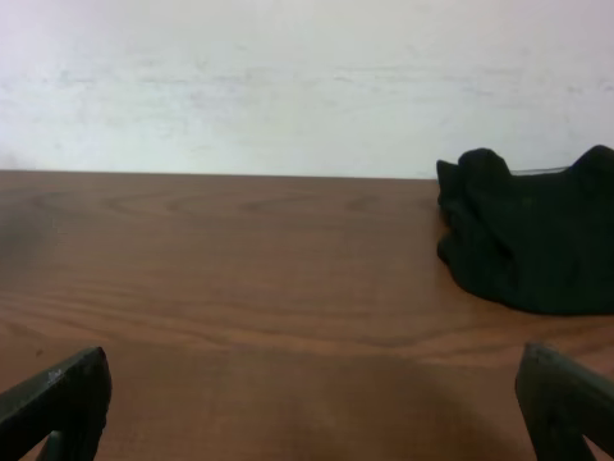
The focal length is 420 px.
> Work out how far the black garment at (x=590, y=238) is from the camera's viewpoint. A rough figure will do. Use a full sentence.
The image puts the black garment at a depth of 15 inches.
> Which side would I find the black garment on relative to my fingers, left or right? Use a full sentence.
In the photo, the black garment is found to the right of the gripper.
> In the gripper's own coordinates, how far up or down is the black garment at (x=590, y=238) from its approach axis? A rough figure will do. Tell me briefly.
Go 4 inches down.
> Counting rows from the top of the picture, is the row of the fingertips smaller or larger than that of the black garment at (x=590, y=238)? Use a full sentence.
The row number is larger for the fingertips.
